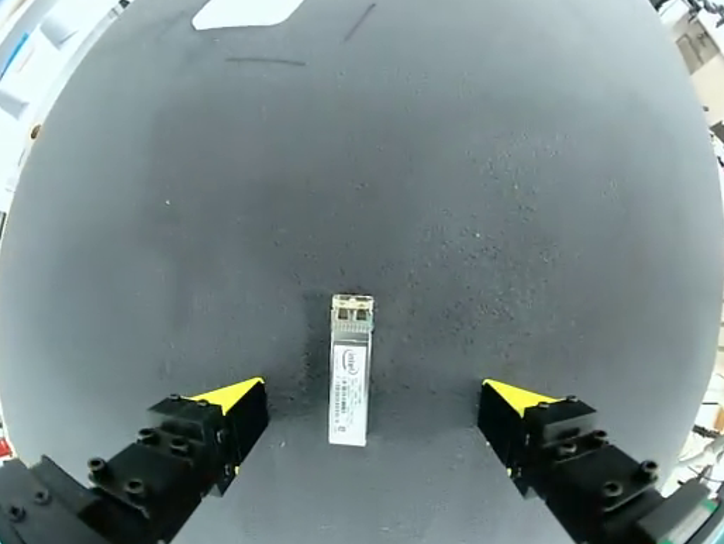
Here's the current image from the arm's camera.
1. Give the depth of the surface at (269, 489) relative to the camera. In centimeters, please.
Approximately 9.6 centimeters.
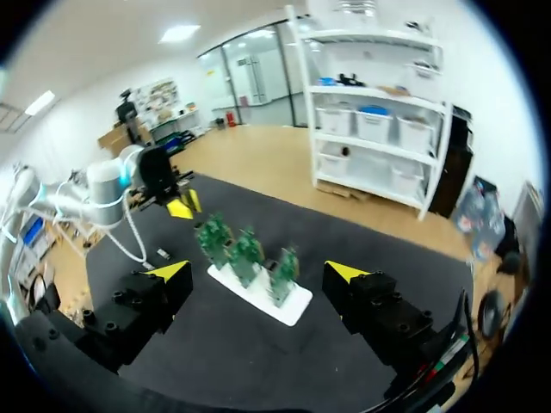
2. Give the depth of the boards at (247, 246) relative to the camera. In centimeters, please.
Approximately 28.1 centimeters.
